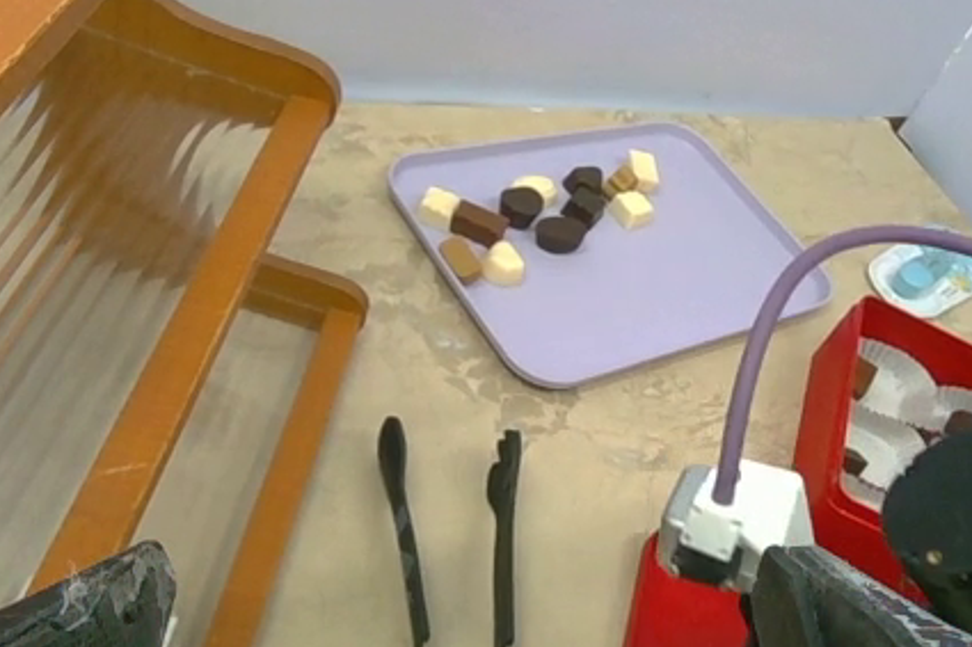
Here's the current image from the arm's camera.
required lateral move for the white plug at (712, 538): right
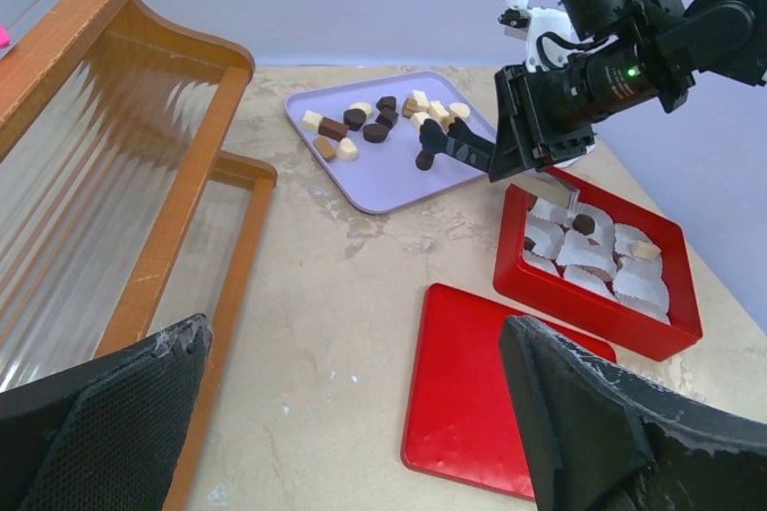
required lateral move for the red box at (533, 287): right
